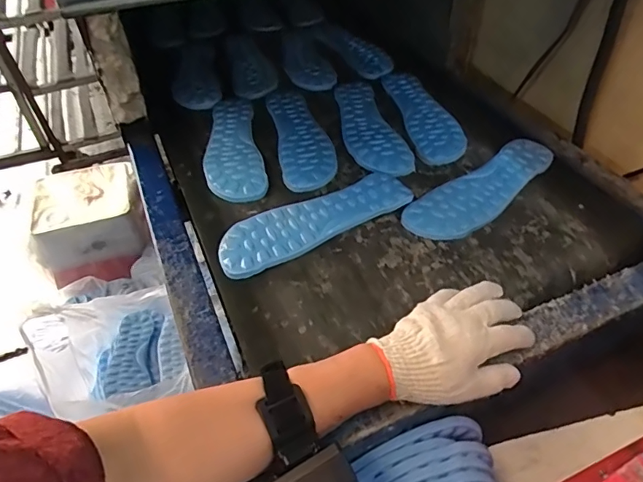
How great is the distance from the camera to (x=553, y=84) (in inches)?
30.16

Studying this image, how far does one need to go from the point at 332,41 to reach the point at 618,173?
0.697m

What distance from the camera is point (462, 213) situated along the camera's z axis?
586mm

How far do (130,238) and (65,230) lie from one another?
0.150 m

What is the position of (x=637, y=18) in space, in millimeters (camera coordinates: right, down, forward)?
(394, -277, 588)

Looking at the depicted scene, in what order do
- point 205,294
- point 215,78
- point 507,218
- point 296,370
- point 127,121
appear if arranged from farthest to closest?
point 215,78, point 127,121, point 507,218, point 205,294, point 296,370

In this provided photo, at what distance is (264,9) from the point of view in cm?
102.5

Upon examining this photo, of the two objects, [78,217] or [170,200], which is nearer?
[170,200]

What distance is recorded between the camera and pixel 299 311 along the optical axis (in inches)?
19.64

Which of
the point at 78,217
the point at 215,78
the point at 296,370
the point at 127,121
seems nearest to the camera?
the point at 296,370

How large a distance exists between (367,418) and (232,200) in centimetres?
34.2

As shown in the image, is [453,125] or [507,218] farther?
[453,125]

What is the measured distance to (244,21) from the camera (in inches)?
39.30

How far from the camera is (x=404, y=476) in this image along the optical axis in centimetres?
40.8

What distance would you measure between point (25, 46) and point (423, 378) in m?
2.318

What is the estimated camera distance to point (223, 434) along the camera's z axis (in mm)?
334

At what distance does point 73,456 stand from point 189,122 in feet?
1.874

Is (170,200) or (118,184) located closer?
(170,200)

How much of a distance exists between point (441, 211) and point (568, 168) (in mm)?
218

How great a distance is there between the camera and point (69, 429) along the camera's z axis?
0.899ft

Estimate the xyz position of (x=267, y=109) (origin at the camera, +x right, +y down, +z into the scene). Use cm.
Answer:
(-9.0, -21.8, 77.4)

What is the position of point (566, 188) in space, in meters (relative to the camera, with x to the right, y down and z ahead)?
(0.326, -0.070, 0.628)

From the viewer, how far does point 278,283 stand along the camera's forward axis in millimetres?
524
